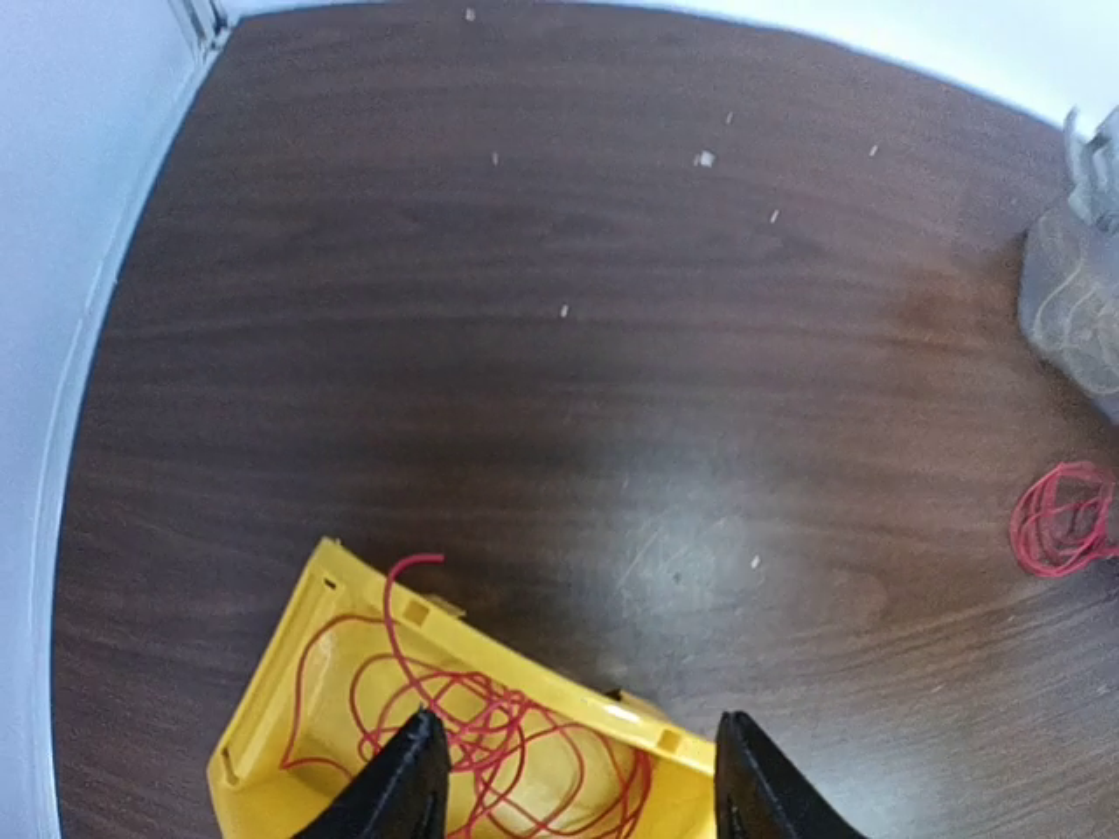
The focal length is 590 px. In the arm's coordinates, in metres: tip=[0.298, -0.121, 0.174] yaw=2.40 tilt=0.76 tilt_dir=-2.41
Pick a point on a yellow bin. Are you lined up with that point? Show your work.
Yellow bin: pixel (285, 755)
Spot straight below the gripper: (555, 696)
Error right in the picture ≈ -0.106 m
Error up in the picture ≈ -0.039 m
Picture right, in the arm's axes = (cos(yaw), sin(yaw)) = (cos(2.40), sin(2.40)) = (-0.737, 0.675)
Picture up, in the arm's axes = (-sin(yaw), cos(yaw)) = (-0.675, -0.737)
Move = error right * picture right + error up * picture up = -0.106 * (-0.737, 0.675) + (-0.039) * (-0.675, -0.737) = (0.104, -0.043) m
New position = tip + move = (0.298, -0.121) + (0.104, -0.043) = (0.402, -0.164) m
Length of the move = sqrt(0.104^2 + (-0.043)^2) = 0.113 m
Lined up (within 0.02 m)? 0.113 >= 0.02, so no
